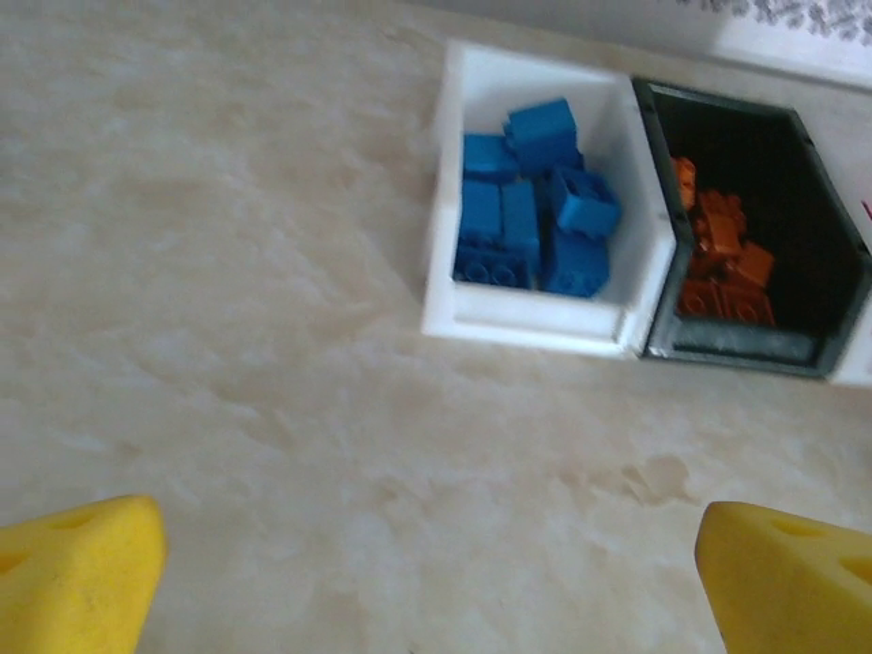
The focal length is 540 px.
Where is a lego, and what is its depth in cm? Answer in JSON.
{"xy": [586, 205], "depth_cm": 30.4}
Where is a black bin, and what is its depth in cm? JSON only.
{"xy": [752, 150], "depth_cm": 37.1}
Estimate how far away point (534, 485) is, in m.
0.273
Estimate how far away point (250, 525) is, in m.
0.240
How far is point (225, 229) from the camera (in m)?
0.320
